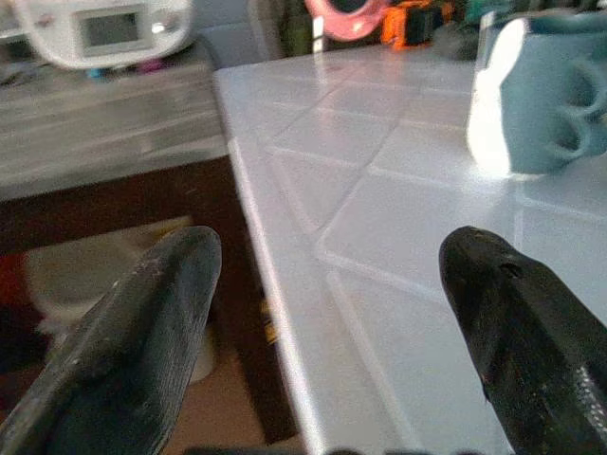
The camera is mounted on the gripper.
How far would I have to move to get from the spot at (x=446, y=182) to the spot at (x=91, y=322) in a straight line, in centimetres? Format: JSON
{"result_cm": 25.5}
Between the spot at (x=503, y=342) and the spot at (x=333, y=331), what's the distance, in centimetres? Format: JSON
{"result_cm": 10.8}
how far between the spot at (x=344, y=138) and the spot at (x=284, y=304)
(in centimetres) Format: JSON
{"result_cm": 21.0}
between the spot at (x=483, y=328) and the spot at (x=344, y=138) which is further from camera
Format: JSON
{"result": "spot at (x=344, y=138)"}
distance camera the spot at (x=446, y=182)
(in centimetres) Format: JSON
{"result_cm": 27.4}
